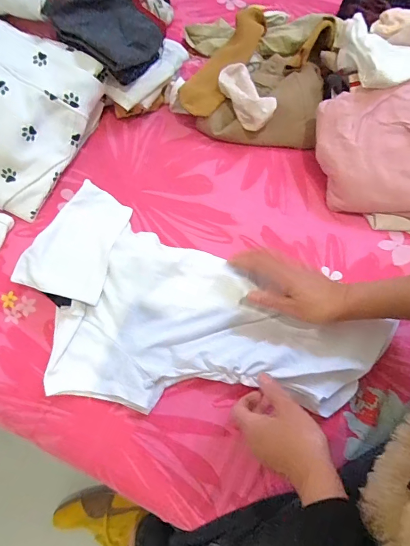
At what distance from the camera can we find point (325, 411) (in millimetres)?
459

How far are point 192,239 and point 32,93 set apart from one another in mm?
309

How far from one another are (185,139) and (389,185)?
0.329 metres

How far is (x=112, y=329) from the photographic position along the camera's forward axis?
0.498m

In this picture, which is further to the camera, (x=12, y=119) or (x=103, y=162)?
(x=103, y=162)

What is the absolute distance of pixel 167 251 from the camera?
1.712 ft

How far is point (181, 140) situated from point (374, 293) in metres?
0.395

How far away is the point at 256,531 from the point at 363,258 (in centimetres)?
37.9

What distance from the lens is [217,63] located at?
65.6cm

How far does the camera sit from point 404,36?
0.575 m

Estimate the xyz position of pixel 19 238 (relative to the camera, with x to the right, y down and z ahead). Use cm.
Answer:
(-27.5, -5.0, 55.8)

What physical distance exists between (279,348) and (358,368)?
97 mm

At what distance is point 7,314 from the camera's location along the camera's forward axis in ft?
1.719

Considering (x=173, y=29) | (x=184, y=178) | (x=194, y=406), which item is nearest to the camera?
(x=194, y=406)

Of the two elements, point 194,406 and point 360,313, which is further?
point 194,406

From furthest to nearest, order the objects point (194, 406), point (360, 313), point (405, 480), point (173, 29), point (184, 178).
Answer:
1. point (173, 29)
2. point (184, 178)
3. point (194, 406)
4. point (360, 313)
5. point (405, 480)

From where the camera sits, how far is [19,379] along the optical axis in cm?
49.7

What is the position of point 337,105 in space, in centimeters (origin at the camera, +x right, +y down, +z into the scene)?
(19.5, -24.7, 54.8)

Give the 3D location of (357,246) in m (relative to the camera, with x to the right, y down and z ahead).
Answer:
(0.228, -0.039, 0.553)

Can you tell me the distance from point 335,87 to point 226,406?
520 mm

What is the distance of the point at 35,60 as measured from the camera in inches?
21.78

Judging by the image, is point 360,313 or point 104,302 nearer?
point 360,313

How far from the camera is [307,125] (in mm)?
605
